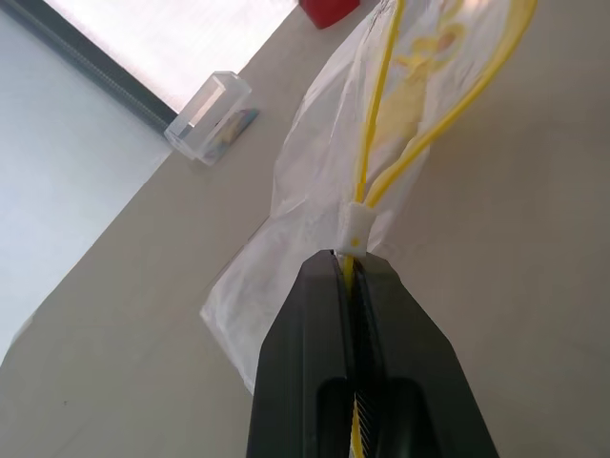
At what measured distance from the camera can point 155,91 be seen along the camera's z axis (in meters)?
0.811

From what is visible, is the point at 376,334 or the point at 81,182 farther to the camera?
the point at 81,182

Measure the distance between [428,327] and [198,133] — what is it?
431mm

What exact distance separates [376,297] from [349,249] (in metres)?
0.017

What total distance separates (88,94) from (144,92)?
10.9cm

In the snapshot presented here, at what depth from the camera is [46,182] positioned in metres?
0.794

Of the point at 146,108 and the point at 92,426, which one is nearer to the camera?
the point at 92,426

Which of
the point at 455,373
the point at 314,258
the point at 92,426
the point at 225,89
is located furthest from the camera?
the point at 225,89

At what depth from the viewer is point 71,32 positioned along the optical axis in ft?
2.313

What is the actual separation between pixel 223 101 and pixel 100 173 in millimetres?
521

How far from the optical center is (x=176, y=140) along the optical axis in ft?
1.548

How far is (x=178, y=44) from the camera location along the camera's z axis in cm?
78.0

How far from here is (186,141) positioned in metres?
0.455

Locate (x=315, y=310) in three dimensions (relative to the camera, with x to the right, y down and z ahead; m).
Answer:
(0.002, 0.014, 0.068)

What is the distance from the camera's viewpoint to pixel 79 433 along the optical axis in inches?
11.63

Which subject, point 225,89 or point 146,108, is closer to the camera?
point 225,89

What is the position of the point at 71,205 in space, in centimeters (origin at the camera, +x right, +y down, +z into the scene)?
(-51.9, -6.2, 82.7)

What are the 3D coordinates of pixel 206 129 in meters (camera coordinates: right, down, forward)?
(-0.117, -0.121, 0.440)

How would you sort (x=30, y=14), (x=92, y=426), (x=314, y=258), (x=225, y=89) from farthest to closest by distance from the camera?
(x=30, y=14), (x=225, y=89), (x=92, y=426), (x=314, y=258)

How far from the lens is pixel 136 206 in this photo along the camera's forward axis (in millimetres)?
641

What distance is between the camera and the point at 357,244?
8.7 centimetres

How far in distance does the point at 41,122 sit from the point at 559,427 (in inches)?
36.79

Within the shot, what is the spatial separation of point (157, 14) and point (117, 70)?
0.447 ft
